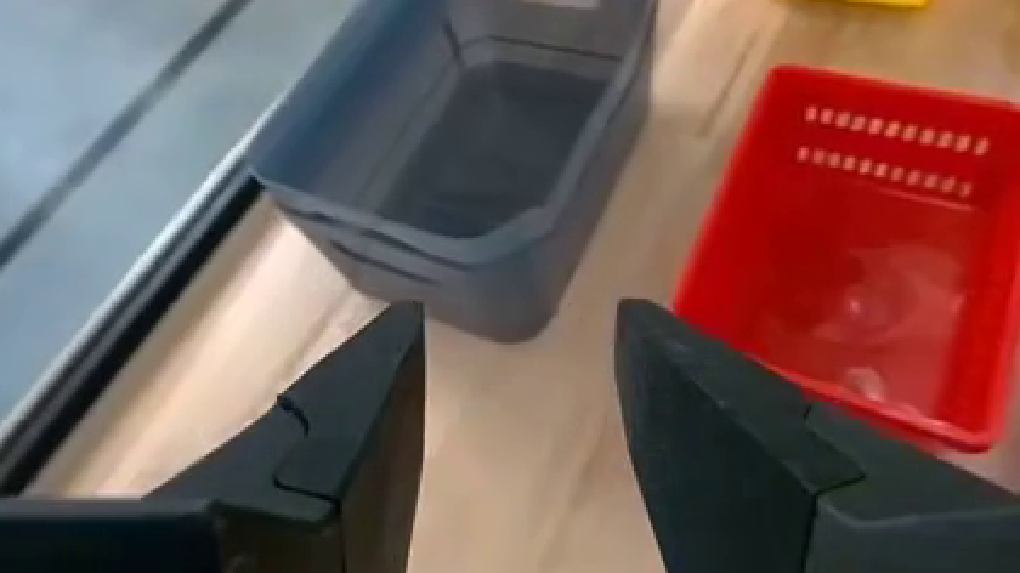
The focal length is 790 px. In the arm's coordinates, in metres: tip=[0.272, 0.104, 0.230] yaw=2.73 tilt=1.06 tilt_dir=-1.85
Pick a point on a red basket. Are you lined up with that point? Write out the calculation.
Red basket: at (853, 280)
Where the gripper would land if it went straight down: below the image
Gap right in the image ≈ 0.118 m
Gap up in the image ≈ 0.145 m
Image right, in the arm's axes = (cos(yaw), sin(yaw)) = (cos(2.73), sin(2.73)) = (-0.916, 0.400)
Image up, in the arm's axes = (-sin(yaw), cos(yaw)) = (-0.400, -0.916)
Move = gap right × image right + gap up × image up = 0.118 × (-0.916, 0.400) + 0.145 × (-0.400, -0.916) = (-0.166, -0.086) m
Target = tip + move = (0.272, 0.104) + (-0.166, -0.086) = (0.106, 0.018) m
Length of the move = √((-0.166)² + (-0.086)²) = 0.187 m
Lined up (within 0.02 m)? 0.187 ≥ 0.02, so no
